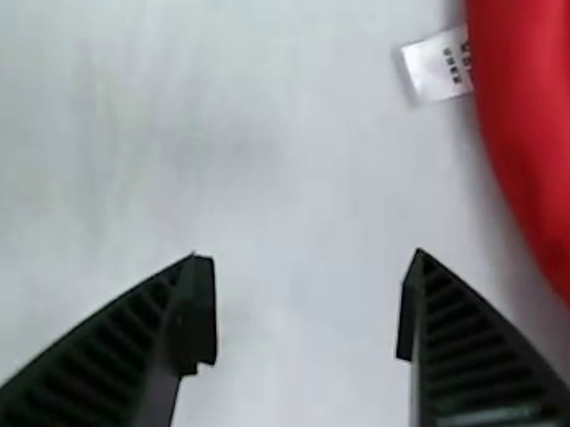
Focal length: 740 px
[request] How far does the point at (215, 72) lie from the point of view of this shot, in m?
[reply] 0.176m
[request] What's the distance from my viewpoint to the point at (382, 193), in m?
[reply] 0.178m
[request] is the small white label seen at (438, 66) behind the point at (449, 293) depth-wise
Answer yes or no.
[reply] yes
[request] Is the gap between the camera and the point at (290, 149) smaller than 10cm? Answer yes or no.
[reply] no
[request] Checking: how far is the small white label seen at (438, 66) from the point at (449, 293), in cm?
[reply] 7.9cm
